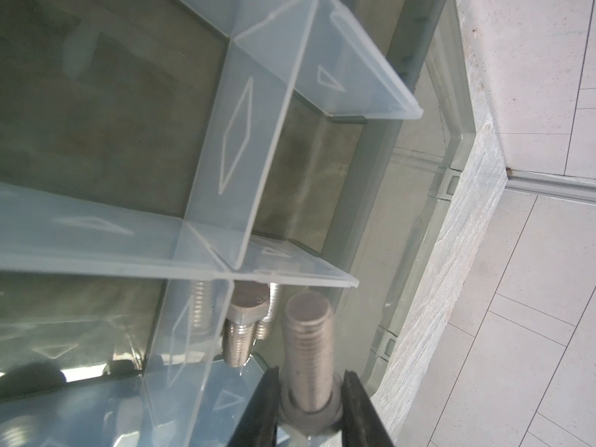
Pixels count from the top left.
Q1. Verify: point column 412, row 199 has smaller depth from the camera than point column 477, row 267.
A: Yes
B: No
A1. A: Yes

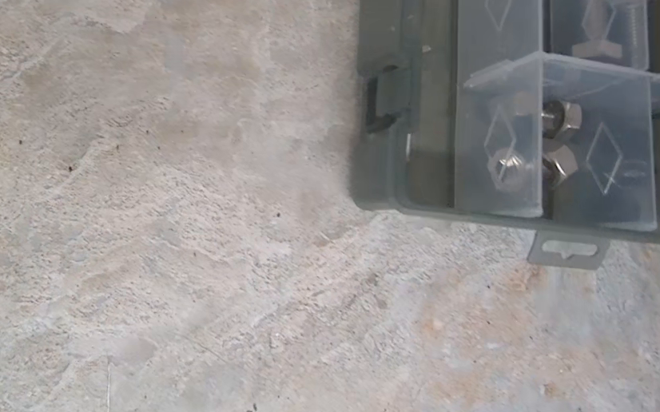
Q2. Verify: point column 109, row 398 has smaller depth from the camera than point column 626, row 46.
A: Yes
B: No
A2. A: Yes

